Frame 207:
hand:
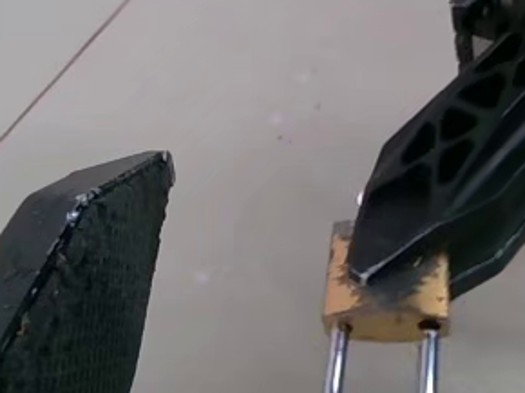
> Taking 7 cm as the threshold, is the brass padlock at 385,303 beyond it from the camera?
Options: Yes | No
Yes
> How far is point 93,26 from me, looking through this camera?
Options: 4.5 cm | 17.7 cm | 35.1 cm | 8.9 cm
35.1 cm
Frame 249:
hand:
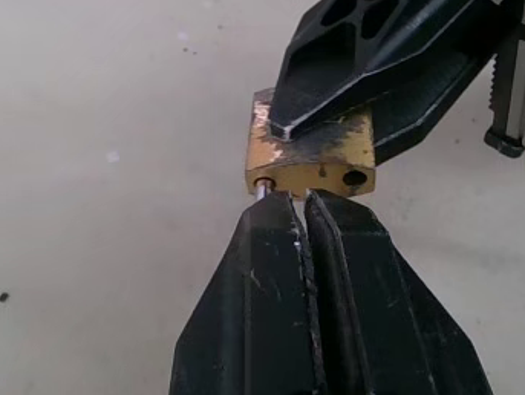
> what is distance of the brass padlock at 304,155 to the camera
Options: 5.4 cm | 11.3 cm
11.3 cm
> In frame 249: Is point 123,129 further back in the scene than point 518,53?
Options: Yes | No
Yes
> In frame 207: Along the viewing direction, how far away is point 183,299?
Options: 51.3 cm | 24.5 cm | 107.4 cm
24.5 cm
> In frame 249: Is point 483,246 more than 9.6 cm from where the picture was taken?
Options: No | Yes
Yes
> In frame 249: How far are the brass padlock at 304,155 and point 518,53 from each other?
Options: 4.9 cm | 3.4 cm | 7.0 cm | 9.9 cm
7.0 cm
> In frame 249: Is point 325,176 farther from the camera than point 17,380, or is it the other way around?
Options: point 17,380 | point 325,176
point 17,380
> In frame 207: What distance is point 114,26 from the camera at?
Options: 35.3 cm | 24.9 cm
35.3 cm
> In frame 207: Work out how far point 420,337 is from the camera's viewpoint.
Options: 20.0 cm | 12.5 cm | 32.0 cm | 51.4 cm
12.5 cm
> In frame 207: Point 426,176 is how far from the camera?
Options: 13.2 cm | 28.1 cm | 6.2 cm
13.2 cm
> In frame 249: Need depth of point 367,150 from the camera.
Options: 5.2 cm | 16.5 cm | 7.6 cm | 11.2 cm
11.2 cm
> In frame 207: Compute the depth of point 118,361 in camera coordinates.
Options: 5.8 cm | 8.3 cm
8.3 cm
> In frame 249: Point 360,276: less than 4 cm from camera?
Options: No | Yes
No
